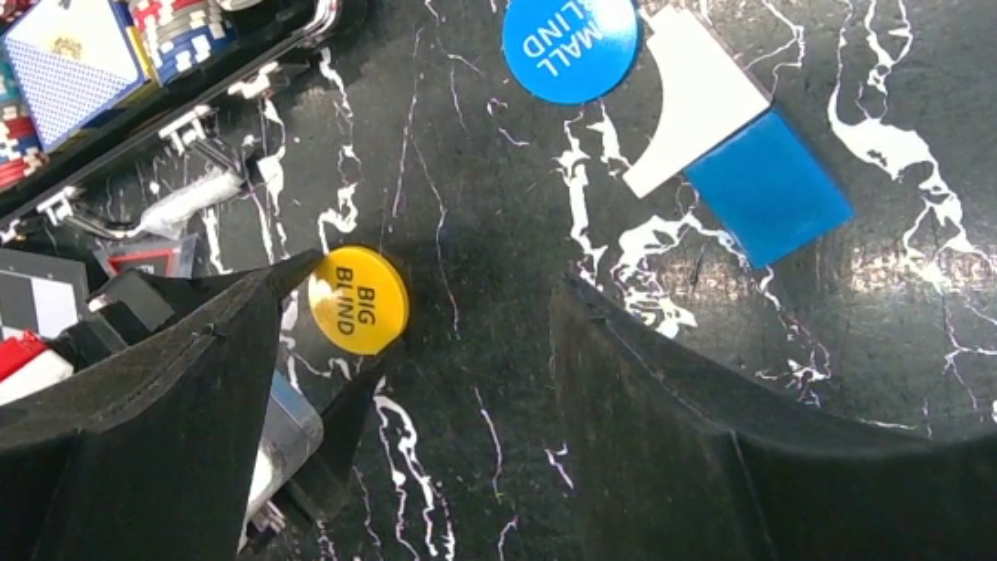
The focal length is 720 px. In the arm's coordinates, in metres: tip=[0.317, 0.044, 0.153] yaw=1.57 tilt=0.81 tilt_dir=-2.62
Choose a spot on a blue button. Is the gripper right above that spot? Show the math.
Blue button: pixel (570, 22)
Spot straight below the gripper: (588, 187)
Gap right in the picture ≈ -0.007 m
Gap up in the picture ≈ 0.060 m
Picture right, in the arm's axes = (cos(yaw), sin(yaw)) = (cos(1.57), sin(1.57)) = (0.001, 1.000)
Picture up, in the arm's axes = (-sin(yaw), cos(yaw)) = (-1.000, 0.001)
Move = gap right × picture right + gap up × picture up = -0.007 × (0.001, 1.000) + 0.060 × (-1.000, 0.001) = (-0.060, -0.007) m
Goal = tip + move = (0.317, 0.044) + (-0.060, -0.007) = (0.257, 0.037) m
Distance to move = √((-0.060)² + (-0.007)²) = 0.060 m
Lined up (within 0.02 m)? 0.060 ≥ 0.02, so no
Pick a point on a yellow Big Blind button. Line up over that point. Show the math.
Yellow Big Blind button: pixel (358, 300)
Spot straight below the gripper: (588, 187)
Gap right in the picture ≈ -0.099 m
Gap up in the picture ≈ -0.058 m
Picture right, in the arm's axes = (cos(yaw), sin(yaw)) = (cos(1.57), sin(1.57)) = (0.001, 1.000)
Picture up, in the arm's axes = (-sin(yaw), cos(yaw)) = (-1.000, 0.001)
Move = gap right × picture right + gap up × picture up = -0.099 × (0.001, 1.000) + (-0.058) × (-1.000, 0.001) = (0.058, -0.099) m
Goal = tip + move = (0.317, 0.044) + (0.058, -0.099) = (0.375, -0.055) m
Distance to move = √(0.058² + (-0.099)²) = 0.115 m
Lined up already (within 0.02 m)? 0.115 ≥ 0.02, so no
